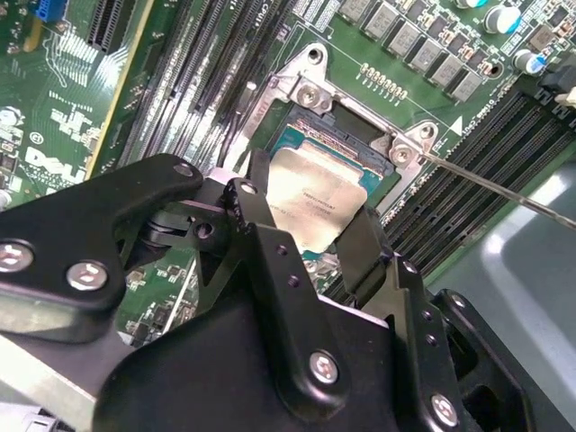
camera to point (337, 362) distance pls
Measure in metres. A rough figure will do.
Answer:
0.06 m
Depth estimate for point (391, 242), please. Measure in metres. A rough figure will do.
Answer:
0.18 m
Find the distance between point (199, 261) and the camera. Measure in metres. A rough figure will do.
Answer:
0.11 m
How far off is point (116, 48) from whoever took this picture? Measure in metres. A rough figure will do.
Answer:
0.13 m
